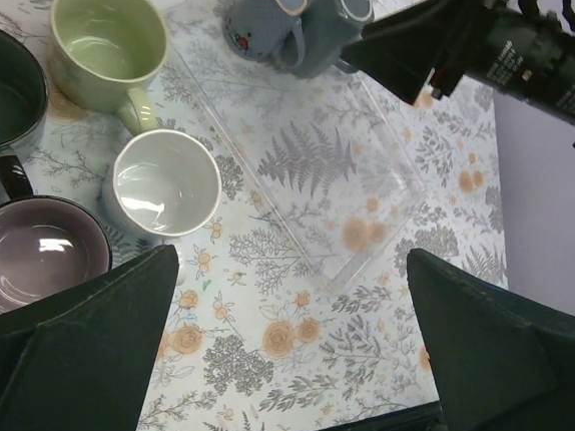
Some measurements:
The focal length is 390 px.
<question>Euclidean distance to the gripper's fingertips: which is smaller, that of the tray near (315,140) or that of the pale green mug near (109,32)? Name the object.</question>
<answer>The pale green mug</answer>
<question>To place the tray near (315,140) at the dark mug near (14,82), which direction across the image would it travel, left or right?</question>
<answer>Left</answer>
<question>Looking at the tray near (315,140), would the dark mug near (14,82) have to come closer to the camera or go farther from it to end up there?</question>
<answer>Farther</answer>
